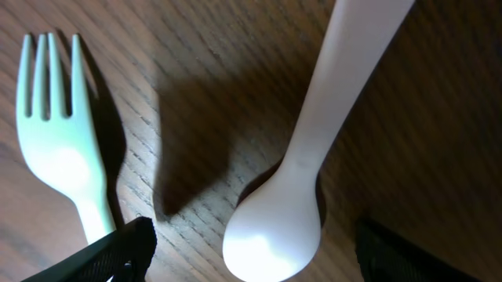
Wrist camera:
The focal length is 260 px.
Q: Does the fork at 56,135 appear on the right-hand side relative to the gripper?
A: no
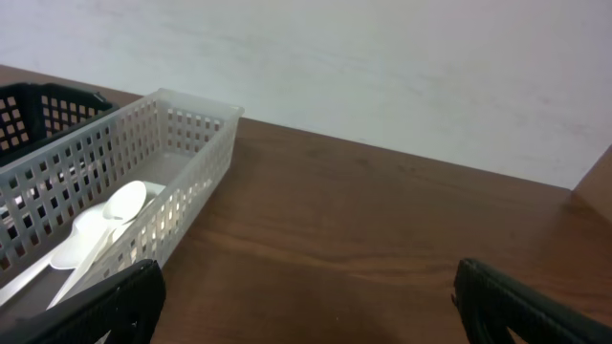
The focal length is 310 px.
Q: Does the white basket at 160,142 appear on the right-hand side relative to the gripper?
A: no
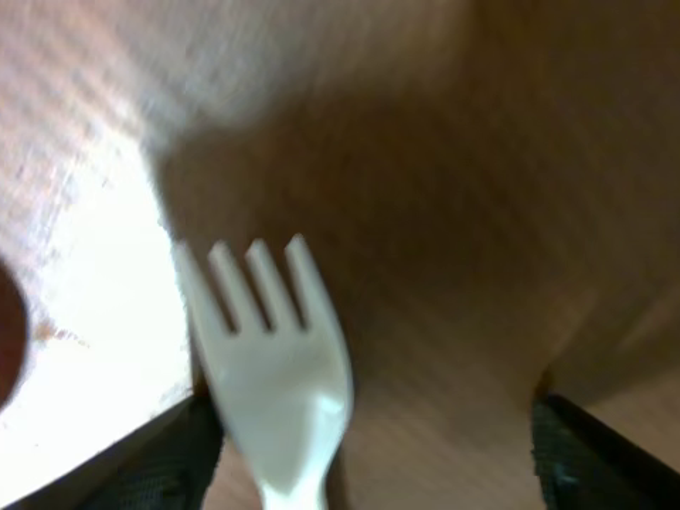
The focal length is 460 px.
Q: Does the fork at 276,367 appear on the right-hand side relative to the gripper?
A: no
